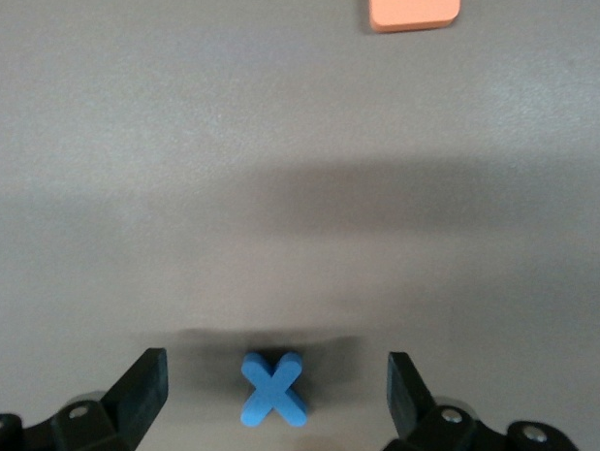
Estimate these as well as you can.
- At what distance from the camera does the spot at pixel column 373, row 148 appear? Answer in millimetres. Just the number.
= 151
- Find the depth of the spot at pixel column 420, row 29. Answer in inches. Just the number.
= 5.6
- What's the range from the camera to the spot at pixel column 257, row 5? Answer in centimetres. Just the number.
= 14.4
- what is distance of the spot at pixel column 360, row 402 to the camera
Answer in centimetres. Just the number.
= 16.8
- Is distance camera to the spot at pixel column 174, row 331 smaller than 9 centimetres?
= Nope.
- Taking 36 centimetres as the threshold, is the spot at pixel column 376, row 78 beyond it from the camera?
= Nope.
